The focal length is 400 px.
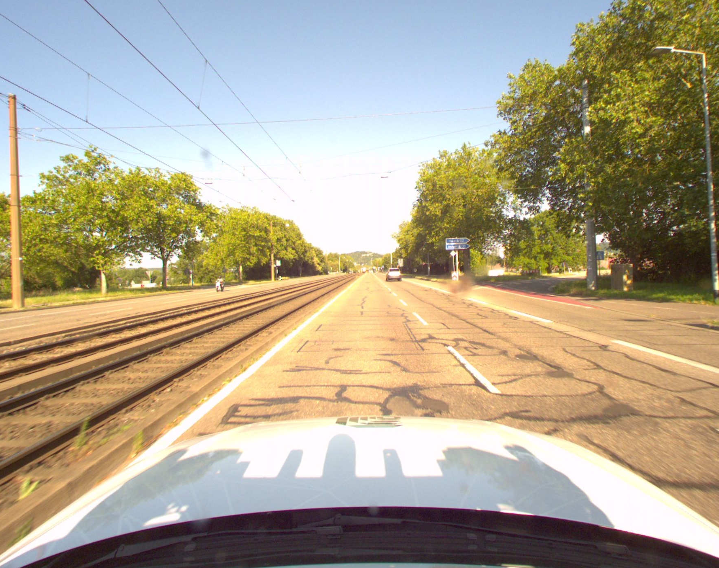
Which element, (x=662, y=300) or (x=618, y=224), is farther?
(x=618, y=224)

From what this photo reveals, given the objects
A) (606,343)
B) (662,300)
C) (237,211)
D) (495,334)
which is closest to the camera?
(606,343)

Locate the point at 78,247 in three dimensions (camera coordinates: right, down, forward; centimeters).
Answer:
(-2483, -325, 3525)

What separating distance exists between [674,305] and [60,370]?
17338 mm

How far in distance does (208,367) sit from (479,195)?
46.1 m

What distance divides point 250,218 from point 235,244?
5.85 metres

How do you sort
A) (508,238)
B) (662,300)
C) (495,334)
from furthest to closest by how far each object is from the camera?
1. (508,238)
2. (662,300)
3. (495,334)

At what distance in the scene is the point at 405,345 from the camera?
794 centimetres

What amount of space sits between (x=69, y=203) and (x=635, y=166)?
40.7 m

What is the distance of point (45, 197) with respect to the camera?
103 ft

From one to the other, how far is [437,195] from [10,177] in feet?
126

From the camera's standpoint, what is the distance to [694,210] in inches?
610

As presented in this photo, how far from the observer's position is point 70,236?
3461cm

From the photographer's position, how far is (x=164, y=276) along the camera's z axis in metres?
45.5

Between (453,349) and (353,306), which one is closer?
(453,349)

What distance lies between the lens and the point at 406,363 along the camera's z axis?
6.52 meters

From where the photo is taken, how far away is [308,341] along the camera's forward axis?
28.1 ft

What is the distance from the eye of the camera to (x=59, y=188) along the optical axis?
114 ft

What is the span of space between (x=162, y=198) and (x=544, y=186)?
36.5m

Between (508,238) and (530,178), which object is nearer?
(530,178)

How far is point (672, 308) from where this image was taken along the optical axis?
13.0 metres

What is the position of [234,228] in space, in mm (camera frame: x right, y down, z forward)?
(-22897, -10169, 72846)

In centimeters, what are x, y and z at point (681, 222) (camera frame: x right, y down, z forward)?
(1326, -253, 1608)
